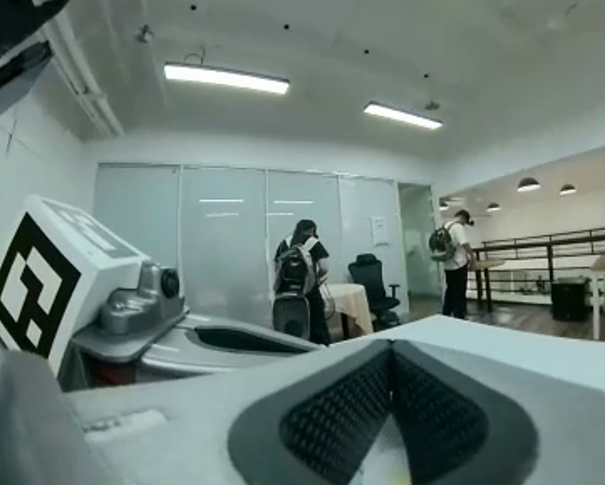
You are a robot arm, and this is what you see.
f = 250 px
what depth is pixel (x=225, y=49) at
The depth is 261.6 cm.
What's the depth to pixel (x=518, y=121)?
It's 247.9 cm away.
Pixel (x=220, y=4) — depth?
Depth: 202.0 cm.
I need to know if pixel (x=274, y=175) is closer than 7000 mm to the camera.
Yes
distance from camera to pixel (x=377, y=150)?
Approximately 385.3 cm.
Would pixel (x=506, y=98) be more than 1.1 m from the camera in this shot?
Yes
